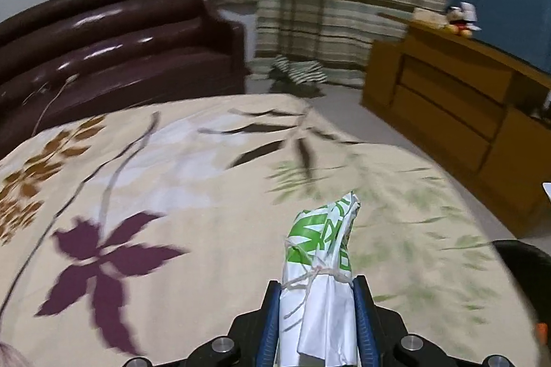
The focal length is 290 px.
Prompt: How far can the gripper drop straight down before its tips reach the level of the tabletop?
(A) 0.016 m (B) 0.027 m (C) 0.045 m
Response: C

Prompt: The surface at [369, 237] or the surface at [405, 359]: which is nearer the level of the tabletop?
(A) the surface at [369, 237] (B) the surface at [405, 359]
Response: A

